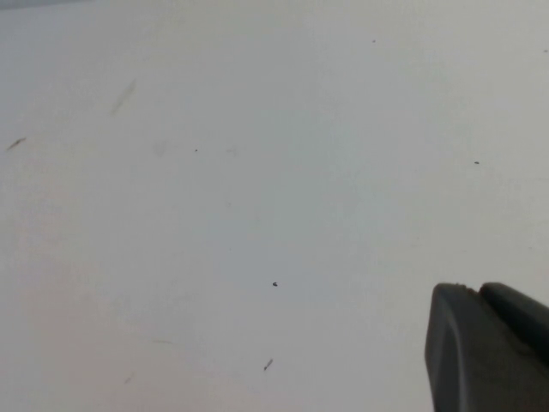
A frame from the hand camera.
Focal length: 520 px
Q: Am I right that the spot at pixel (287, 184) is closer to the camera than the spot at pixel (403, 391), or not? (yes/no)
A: No
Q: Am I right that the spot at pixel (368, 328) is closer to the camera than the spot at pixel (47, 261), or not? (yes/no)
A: Yes
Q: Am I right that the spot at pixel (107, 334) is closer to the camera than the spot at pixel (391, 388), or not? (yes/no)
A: No
